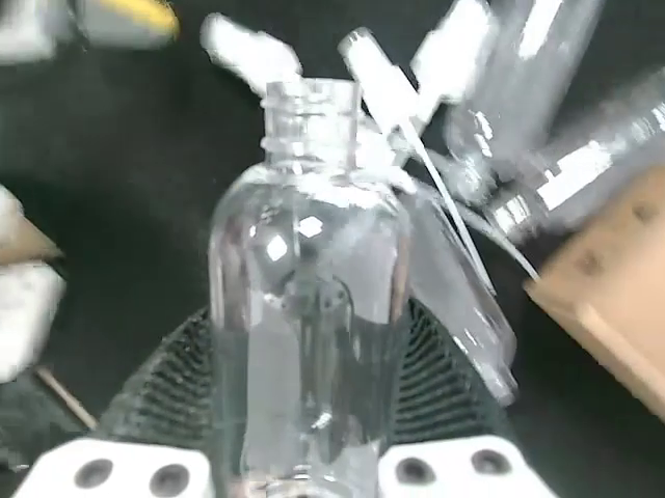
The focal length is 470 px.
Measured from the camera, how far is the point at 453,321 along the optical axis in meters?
0.249

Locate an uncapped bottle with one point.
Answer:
(307, 259)

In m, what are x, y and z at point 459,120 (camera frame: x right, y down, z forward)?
(0.068, -0.063, 0.241)

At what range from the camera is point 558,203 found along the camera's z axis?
0.242 m

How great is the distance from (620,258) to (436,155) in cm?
9.9

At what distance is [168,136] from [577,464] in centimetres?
28.4

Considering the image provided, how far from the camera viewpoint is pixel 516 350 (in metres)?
0.256

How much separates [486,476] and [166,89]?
0.759 ft

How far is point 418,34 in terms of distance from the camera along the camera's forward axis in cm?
23.8

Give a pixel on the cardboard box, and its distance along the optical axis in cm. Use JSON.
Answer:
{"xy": [613, 264], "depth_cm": 22.2}

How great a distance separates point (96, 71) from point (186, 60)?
4.5 cm

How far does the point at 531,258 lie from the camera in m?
0.251

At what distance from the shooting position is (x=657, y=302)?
23.7cm

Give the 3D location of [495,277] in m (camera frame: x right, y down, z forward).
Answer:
(0.089, 0.018, 0.251)

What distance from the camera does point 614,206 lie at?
9.56 inches

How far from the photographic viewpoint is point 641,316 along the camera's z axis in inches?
9.25
